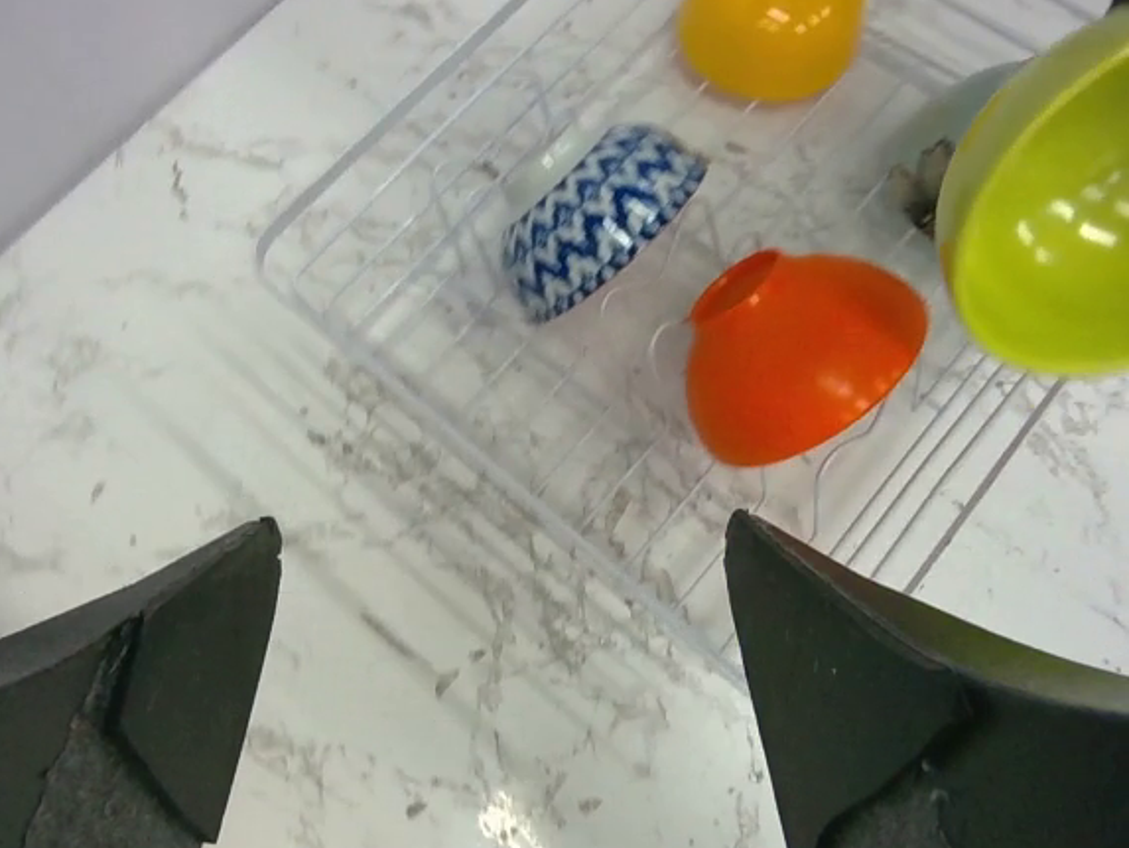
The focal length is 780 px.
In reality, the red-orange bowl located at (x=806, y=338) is 8.7cm wide.
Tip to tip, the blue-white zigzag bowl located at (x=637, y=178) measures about 10.0cm.
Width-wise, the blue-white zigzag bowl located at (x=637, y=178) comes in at 4.7cm.
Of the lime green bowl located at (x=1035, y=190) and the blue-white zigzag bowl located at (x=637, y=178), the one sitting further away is the blue-white zigzag bowl.
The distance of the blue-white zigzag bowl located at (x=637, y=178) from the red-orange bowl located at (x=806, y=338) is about 9.9cm.
